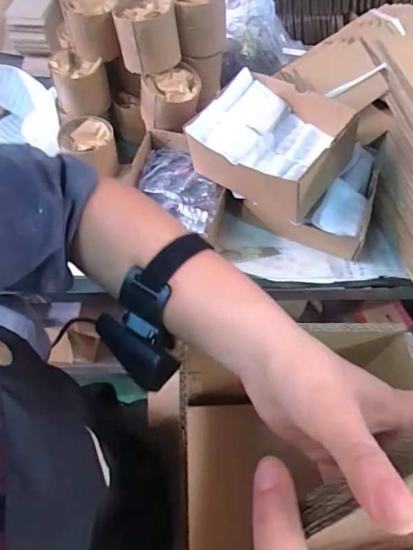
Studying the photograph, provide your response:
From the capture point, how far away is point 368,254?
0.696 meters

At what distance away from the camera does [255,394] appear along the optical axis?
0.278 meters

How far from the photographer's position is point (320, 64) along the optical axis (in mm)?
688

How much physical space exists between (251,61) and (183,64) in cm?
16.5

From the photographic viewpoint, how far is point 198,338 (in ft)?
0.978

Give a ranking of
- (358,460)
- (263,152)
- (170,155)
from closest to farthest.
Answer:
(358,460), (263,152), (170,155)

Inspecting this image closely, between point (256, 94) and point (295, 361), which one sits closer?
point (295, 361)

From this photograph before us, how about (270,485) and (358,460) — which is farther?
(270,485)

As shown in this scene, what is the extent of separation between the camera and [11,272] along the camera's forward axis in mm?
292

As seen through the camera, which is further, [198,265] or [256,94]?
[256,94]

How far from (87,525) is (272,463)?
4.63 inches

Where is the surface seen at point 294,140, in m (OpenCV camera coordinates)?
(0.131, -0.201, 0.624)

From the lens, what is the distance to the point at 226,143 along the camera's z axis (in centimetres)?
61.0

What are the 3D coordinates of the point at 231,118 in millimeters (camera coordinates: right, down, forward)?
(37, -234, 622)

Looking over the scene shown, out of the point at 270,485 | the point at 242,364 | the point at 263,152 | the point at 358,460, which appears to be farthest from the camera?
the point at 263,152

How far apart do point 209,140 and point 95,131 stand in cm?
24.6

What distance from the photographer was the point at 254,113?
618mm

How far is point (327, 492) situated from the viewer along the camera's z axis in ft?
0.724

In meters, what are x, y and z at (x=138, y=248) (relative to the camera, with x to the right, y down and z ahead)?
(-0.049, -0.020, 0.305)

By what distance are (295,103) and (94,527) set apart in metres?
0.572

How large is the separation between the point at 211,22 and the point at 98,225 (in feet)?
1.639

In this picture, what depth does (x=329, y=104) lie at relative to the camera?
592mm

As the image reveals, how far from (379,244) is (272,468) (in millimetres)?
535
